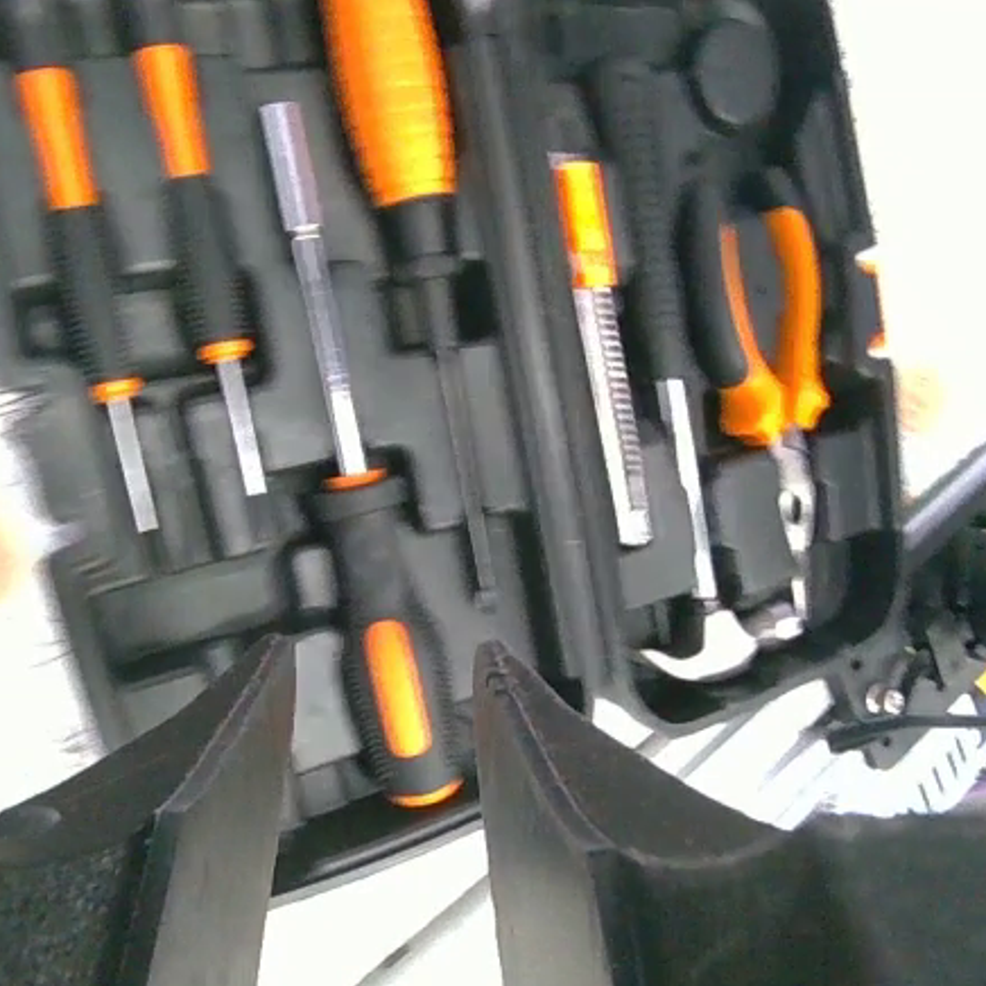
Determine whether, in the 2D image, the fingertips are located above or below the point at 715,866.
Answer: above
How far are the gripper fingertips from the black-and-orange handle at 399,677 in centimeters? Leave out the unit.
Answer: 9.8
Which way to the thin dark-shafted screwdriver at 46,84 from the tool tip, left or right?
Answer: left
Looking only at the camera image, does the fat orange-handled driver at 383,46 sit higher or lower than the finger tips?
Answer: higher
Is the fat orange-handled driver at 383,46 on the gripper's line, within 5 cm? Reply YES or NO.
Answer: YES
